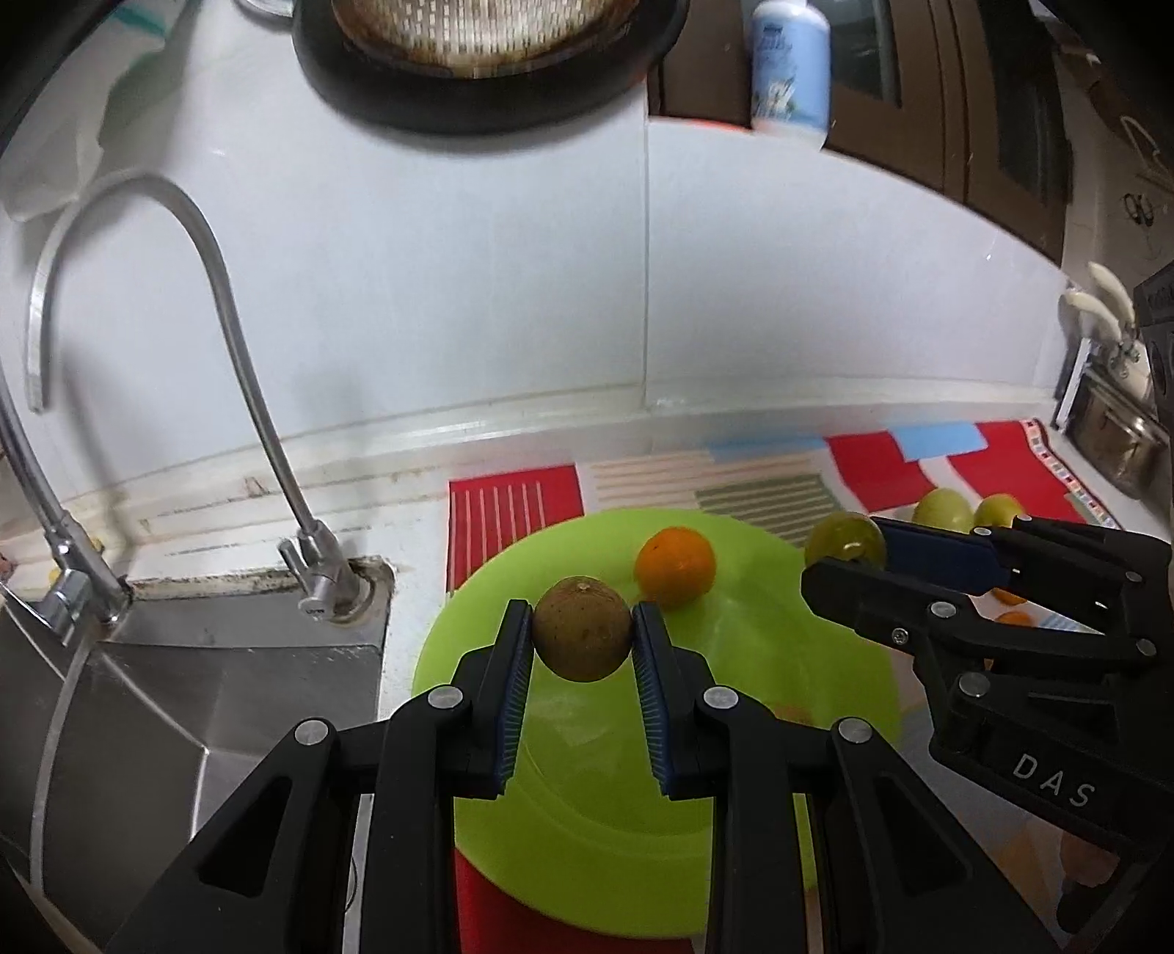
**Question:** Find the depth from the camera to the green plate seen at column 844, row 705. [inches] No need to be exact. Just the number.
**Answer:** 6

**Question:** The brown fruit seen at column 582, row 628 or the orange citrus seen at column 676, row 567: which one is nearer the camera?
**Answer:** brown fruit

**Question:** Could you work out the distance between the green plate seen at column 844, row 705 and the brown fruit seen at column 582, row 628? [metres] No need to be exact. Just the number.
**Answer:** 0.15

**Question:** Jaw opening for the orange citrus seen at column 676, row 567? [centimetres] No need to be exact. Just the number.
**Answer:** 4

